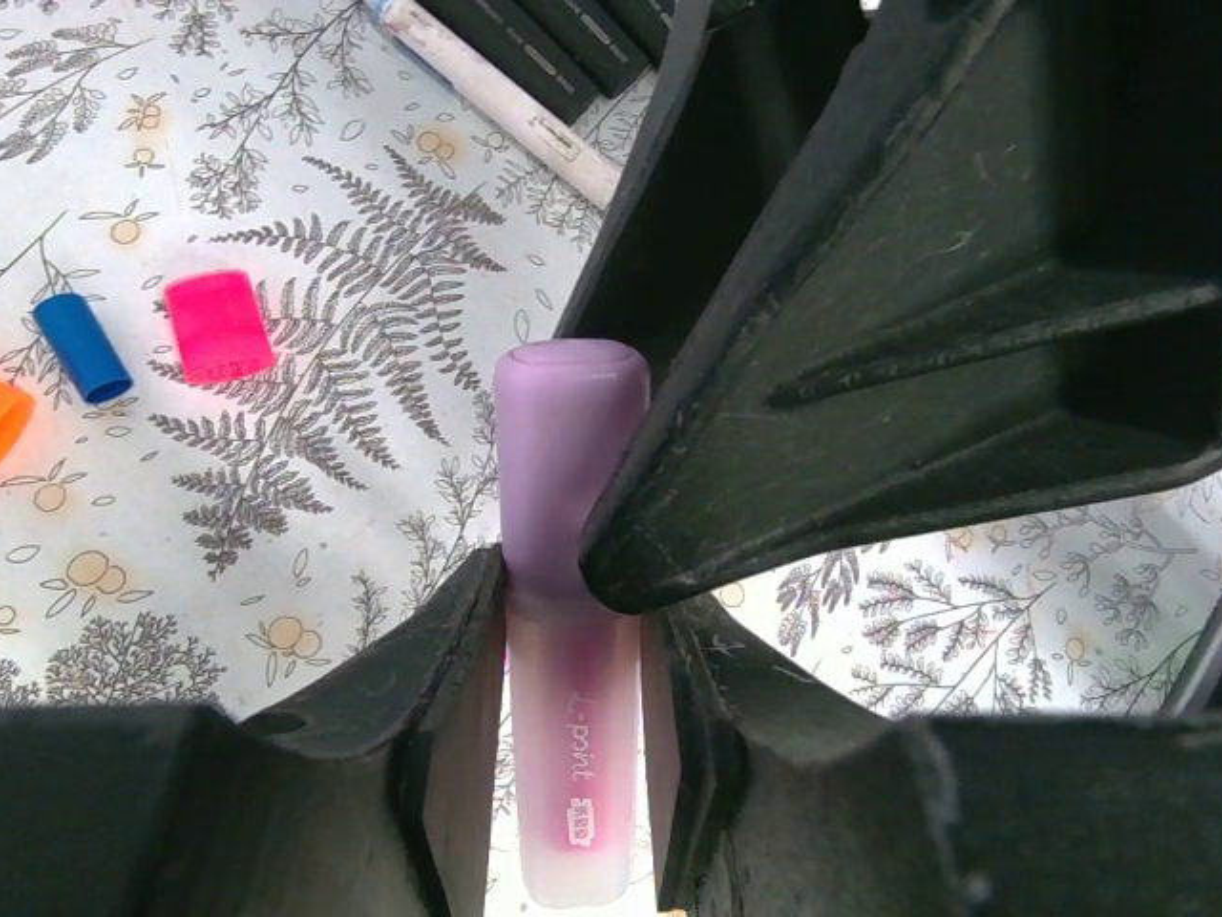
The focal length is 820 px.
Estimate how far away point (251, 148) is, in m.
0.279
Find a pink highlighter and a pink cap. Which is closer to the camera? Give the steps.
Pink highlighter: pixel (571, 383), depth ≈ 11.9 cm
Pink cap: pixel (212, 306), depth ≈ 25.3 cm
Depths: 11.9 < 25.3
Closer to the camera: pink highlighter
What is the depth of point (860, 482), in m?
0.107
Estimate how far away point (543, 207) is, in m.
0.303
